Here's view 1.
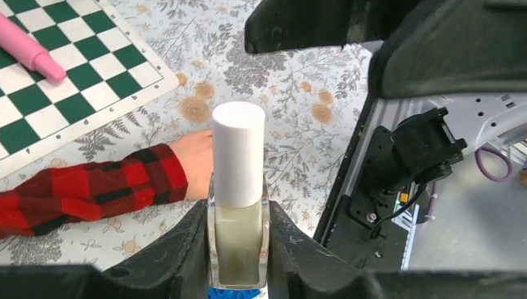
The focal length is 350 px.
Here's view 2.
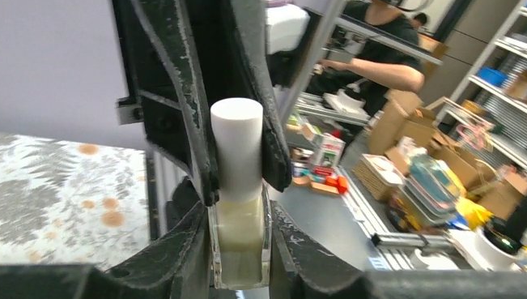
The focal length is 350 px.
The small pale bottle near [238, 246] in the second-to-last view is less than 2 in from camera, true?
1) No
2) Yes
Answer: 1) No
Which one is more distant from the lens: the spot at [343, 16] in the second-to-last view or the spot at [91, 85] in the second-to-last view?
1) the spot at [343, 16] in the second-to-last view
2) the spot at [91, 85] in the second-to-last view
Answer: 2) the spot at [91, 85] in the second-to-last view
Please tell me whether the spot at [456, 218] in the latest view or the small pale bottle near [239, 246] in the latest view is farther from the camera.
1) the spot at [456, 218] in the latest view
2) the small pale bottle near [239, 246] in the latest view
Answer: 1) the spot at [456, 218] in the latest view
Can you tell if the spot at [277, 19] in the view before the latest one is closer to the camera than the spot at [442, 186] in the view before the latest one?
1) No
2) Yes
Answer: 2) Yes
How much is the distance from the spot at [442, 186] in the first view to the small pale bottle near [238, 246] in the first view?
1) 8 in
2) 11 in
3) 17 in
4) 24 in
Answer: 4) 24 in
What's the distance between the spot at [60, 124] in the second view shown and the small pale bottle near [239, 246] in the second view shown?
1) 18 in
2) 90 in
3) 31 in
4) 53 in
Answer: 3) 31 in
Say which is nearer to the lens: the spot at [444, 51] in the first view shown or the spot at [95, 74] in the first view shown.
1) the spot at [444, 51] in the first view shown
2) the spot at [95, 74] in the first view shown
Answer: 1) the spot at [444, 51] in the first view shown
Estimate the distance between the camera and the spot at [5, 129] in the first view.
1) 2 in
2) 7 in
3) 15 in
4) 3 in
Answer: 3) 15 in
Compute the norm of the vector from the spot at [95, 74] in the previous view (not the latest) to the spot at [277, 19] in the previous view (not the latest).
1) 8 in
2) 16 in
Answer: 2) 16 in
